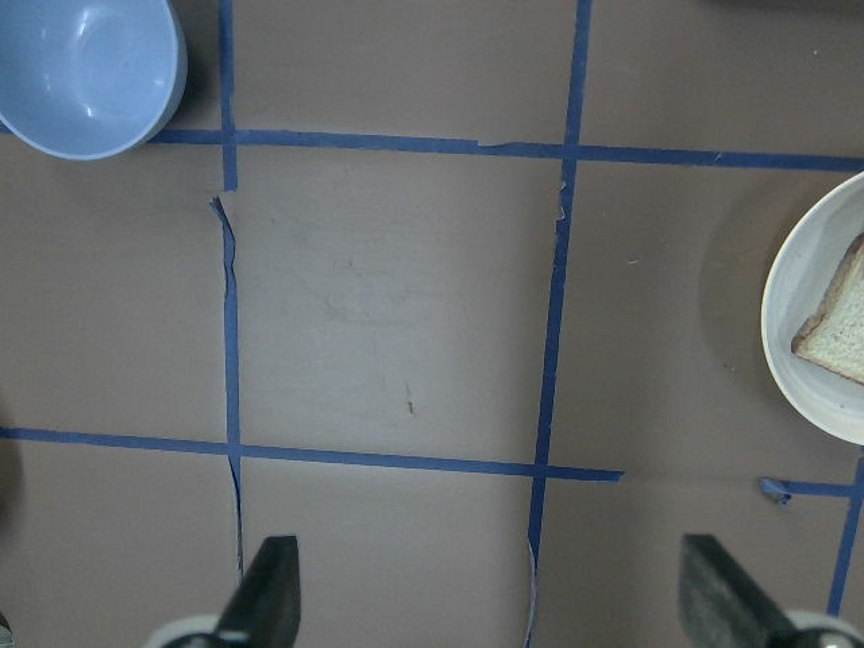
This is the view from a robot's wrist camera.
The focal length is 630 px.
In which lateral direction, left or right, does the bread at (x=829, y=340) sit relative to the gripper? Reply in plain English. Horizontally, the bread at (x=829, y=340) is offset from the gripper to the right.
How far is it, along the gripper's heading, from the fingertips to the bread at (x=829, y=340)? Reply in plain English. Along where the gripper points, the separation between its tips and the bread at (x=829, y=340) is 28 centimeters.
